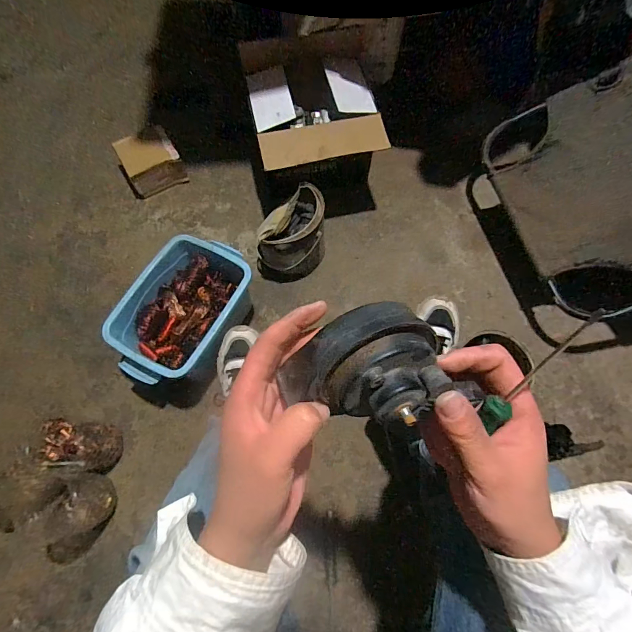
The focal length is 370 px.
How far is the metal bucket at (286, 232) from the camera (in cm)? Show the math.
Edges: (299, 184), (299, 279)
Real size: about 21.5 cm
Size in the image = 279 - 184 = 95 px
Distance from the camera = focal length * real size / size in the image = 370 * 21.5 / 95 = 83.7 cm
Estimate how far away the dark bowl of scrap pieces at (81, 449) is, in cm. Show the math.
Edges: (41, 439), (123, 451)
Real size: about 15.8 cm
Size in the image = sqrt((123 - 41)^2 + (451 - 439)^2) = 83 px
Distance from the camera = focal length * real size / size in the image = 370 * 15.8 / 83 = 70.4 cm
